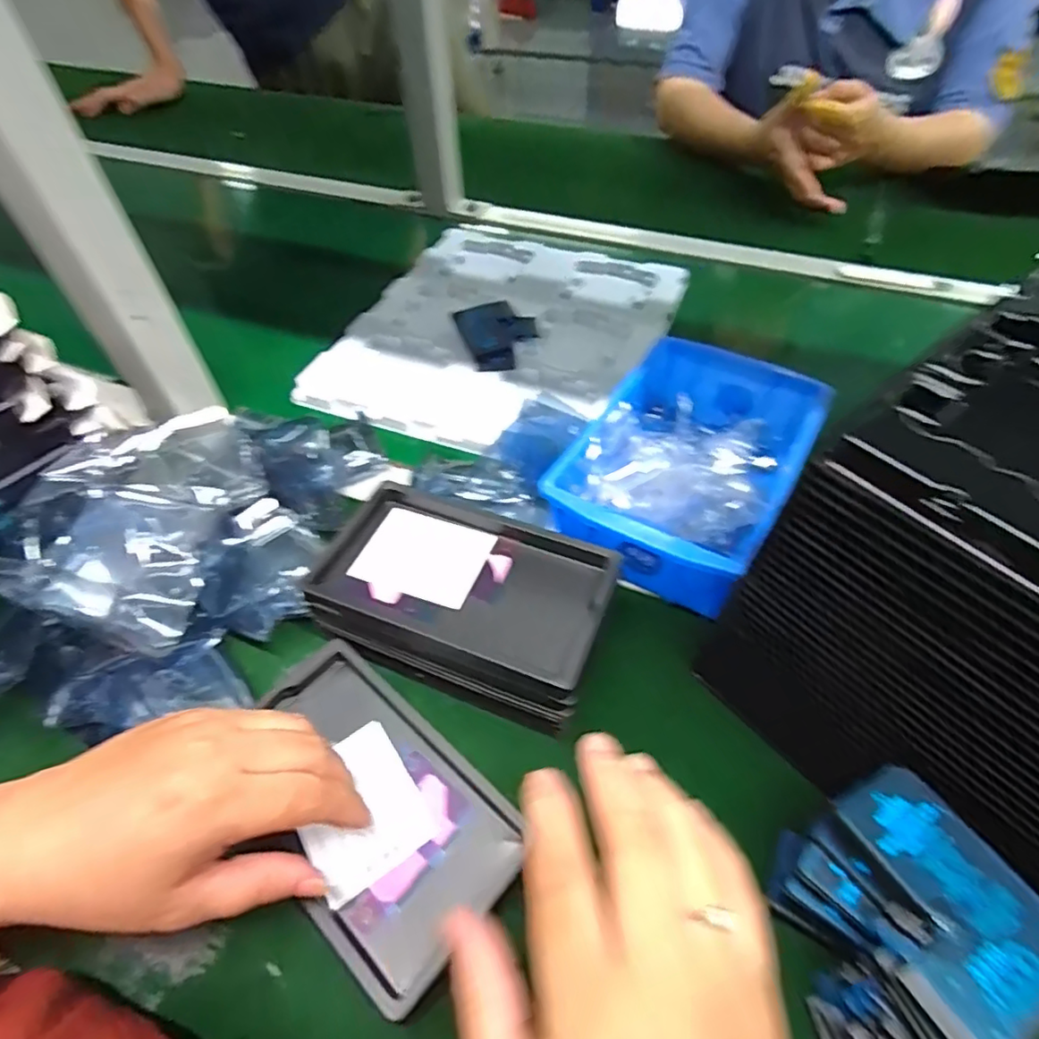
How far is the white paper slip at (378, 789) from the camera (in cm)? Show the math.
Endpoints: (334, 745), (404, 863)
True size ~ 6.9 cm
Apparent size = sqrt((404 - 334)**2 + (863 - 745)**2) = 137 px
Focal length ~ 580 px
Distance = focal length * true size / apparent size = 580 * 6.9 / 137 = 29.2 cm
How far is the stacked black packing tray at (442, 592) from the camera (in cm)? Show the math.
Endpoints: (323, 552), (593, 646)
True size ~ 16.6 cm
Apparent size = sqrt((593 - 323)**2 + (646 - 552)**2) = 286 px
Distance = focal length * true size / apparent size = 580 * 16.6 / 286 = 33.7 cm
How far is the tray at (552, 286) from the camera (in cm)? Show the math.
Endpoints: (292, 400), (686, 271)
True size ~ 39.9 cm
Apparent size = sqrt((686 - 292)**2 + (400 - 271)**2) = 415 px
Distance = focal length * true size / apparent size = 580 * 39.9 / 415 = 55.8 cm
